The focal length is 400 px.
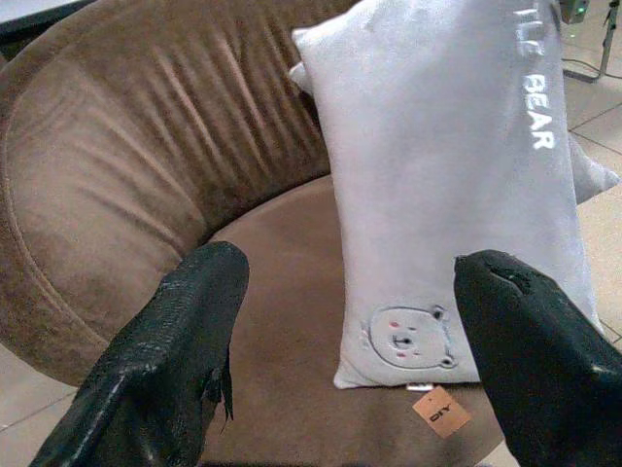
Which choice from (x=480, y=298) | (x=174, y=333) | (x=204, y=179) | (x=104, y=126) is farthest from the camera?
(x=204, y=179)

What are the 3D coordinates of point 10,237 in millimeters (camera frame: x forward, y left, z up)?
(428, 335, -4)

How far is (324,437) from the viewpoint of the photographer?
0.454 metres

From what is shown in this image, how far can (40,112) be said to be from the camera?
0.508 m

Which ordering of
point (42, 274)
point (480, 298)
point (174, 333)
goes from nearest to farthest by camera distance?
point (174, 333) → point (480, 298) → point (42, 274)

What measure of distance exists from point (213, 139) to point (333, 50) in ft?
1.022

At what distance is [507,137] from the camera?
35.8 centimetres

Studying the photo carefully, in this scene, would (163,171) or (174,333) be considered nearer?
(174,333)

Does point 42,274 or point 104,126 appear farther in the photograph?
point 104,126

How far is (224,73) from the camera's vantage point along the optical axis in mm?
645

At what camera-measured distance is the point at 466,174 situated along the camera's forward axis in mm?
369

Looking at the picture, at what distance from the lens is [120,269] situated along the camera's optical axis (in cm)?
51.4

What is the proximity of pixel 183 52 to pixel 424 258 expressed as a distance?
0.496 metres

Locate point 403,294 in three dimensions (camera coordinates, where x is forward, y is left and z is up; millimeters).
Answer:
(408, -90, -62)

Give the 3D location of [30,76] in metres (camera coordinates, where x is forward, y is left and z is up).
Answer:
(0.528, 0.386, 0.214)

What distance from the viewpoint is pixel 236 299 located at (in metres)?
0.094

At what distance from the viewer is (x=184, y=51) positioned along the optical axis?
61.7cm

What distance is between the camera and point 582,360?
2.41 inches

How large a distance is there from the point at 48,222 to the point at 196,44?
0.356m

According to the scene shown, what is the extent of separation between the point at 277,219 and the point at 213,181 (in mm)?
131

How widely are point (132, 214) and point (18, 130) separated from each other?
0.544 feet

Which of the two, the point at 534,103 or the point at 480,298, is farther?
the point at 534,103

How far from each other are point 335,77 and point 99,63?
1.244ft
